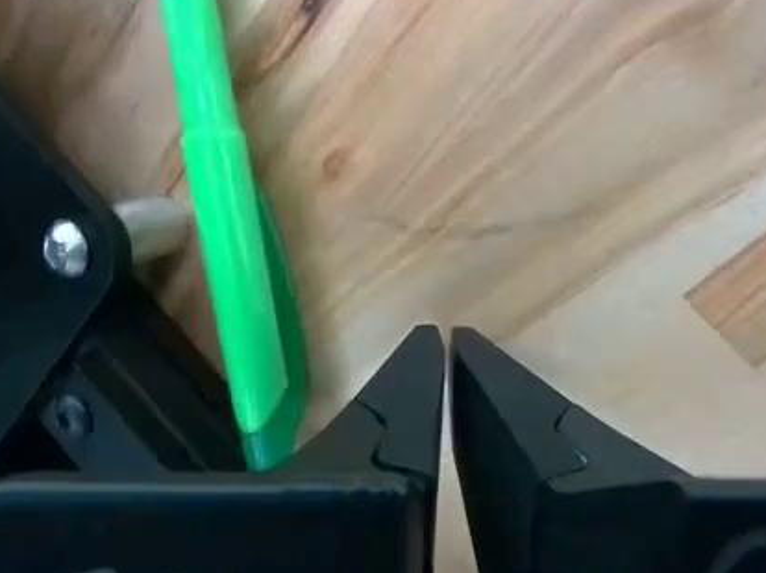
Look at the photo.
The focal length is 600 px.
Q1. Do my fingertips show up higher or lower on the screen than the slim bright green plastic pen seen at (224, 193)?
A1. lower

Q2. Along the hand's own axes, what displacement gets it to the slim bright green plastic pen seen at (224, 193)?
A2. left: 0.041 m, up: 0.029 m, forward: 0.006 m

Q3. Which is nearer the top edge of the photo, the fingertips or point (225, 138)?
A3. point (225, 138)

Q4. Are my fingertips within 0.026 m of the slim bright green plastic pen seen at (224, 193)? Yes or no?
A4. no

